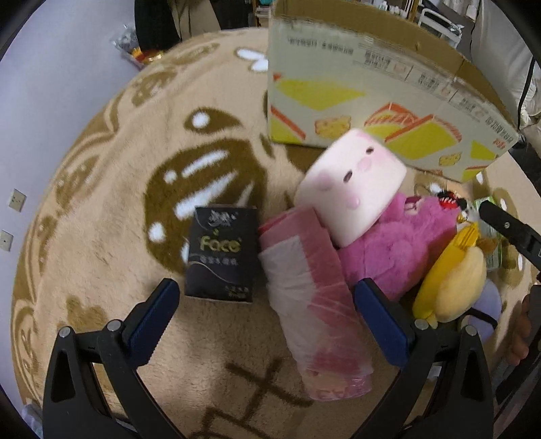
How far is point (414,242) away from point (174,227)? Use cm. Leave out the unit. 17.2
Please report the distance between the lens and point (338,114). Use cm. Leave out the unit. 13.2
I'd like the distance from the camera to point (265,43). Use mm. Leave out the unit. 256
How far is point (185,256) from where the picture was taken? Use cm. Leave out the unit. 15.0
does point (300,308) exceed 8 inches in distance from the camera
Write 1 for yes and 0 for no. 0
